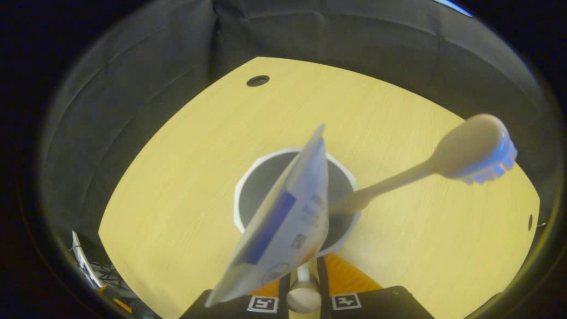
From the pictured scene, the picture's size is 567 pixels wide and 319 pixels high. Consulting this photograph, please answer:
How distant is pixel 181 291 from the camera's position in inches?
4.96

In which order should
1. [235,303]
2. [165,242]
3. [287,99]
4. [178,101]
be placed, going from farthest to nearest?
1. [178,101]
2. [287,99]
3. [165,242]
4. [235,303]

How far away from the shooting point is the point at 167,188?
0.729ft

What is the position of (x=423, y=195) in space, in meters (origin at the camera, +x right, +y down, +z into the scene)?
(0.163, 0.041, 0.158)

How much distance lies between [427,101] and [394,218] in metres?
0.290

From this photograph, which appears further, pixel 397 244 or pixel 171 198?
pixel 171 198

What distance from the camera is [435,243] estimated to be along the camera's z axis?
0.121 meters

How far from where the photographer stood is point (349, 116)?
246 mm

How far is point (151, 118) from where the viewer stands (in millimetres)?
548

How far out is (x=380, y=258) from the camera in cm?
12.8

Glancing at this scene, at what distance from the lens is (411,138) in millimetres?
206

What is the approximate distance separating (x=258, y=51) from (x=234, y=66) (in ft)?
0.461

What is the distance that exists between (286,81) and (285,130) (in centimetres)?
16.6

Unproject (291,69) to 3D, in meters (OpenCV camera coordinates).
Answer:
(0.014, -0.243, 0.374)

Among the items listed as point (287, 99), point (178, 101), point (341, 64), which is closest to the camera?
point (287, 99)

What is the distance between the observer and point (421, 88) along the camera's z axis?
31.1 cm

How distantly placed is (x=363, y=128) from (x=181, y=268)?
310 mm

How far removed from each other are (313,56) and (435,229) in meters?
0.612

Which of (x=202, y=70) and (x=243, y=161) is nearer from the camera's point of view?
(x=243, y=161)

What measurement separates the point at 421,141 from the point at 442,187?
8.2 centimetres

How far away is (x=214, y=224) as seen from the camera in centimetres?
17.4

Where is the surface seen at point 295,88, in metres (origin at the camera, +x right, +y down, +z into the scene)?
(0.020, -0.153, 0.314)

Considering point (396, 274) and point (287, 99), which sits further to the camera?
point (287, 99)
